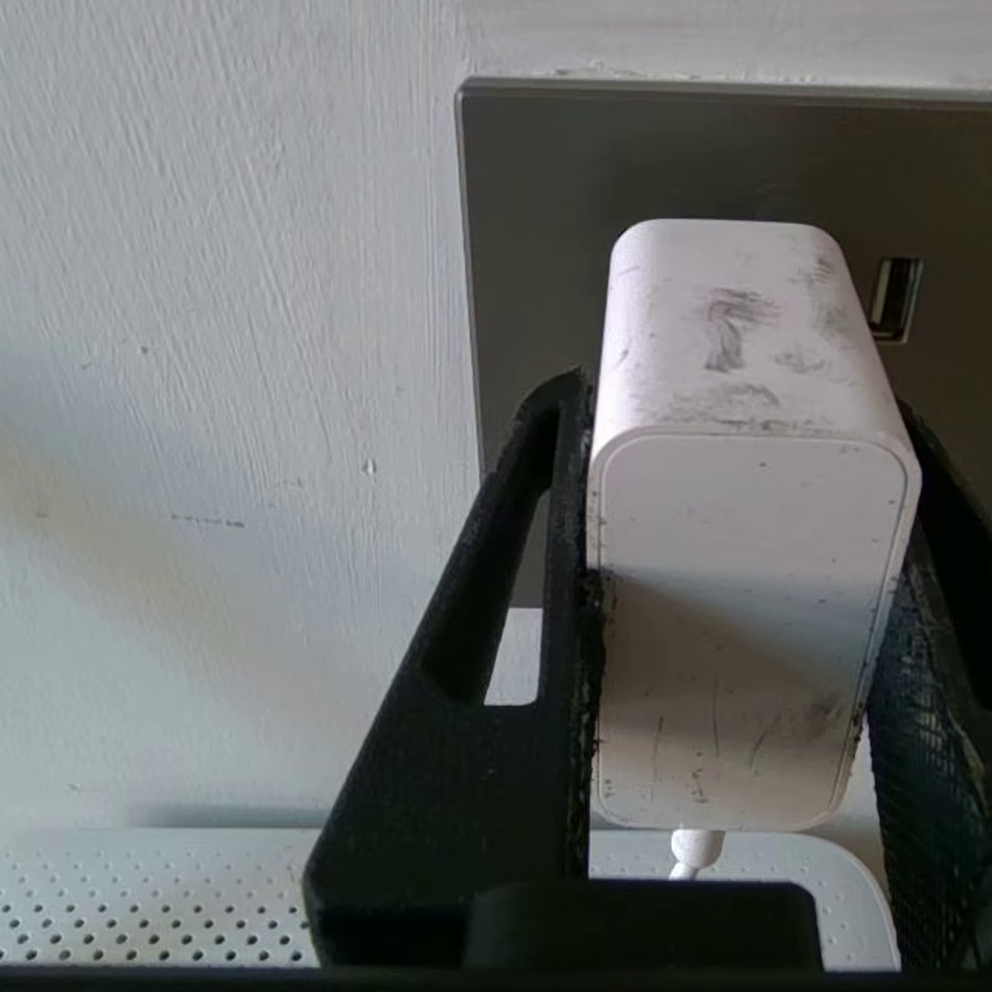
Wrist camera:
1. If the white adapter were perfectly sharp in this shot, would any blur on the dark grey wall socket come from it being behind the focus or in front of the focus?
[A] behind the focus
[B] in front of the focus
[A] behind the focus
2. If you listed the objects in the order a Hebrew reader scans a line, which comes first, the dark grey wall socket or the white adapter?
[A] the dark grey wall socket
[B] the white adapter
[A] the dark grey wall socket
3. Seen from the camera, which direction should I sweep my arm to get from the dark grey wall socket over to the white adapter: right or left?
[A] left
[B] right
[A] left
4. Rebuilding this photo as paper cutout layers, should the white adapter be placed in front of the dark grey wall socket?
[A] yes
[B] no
[A] yes
